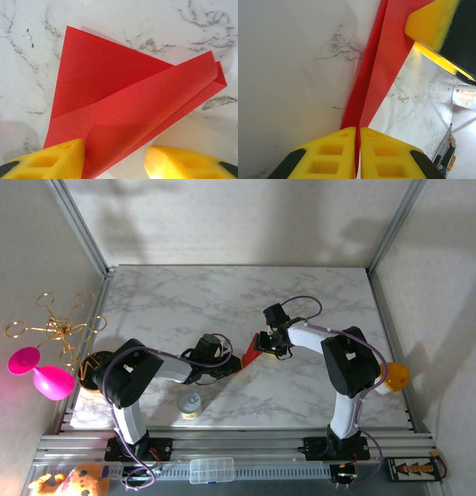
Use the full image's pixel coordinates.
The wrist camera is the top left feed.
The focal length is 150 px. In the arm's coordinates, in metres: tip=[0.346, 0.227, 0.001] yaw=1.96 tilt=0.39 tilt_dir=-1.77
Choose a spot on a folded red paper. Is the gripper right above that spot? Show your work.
Folded red paper: at (123, 100)
Spot straight below the gripper: (119, 147)
Gap right in the picture ≈ 0.004 m
Gap up in the picture ≈ 0.033 m
Picture right, in the arm's axes = (cos(yaw), sin(yaw)) = (cos(1.96), sin(1.96)) = (-0.379, 0.925)
Picture up, in the arm's axes = (-sin(yaw), cos(yaw)) = (-0.925, -0.379)
Move = gap right · picture right + gap up · picture up = 0.004 · (-0.379, 0.925) + 0.033 · (-0.925, -0.379) = (-0.032, -0.009) m
Target = tip + move = (0.346, 0.227) + (-0.032, -0.009) = (0.314, 0.218) m
Length of the move = √((-0.032)² + (-0.009)²) = 0.033 m
Lined up (within 0.02 m)? 0.033 ≥ 0.02, so no
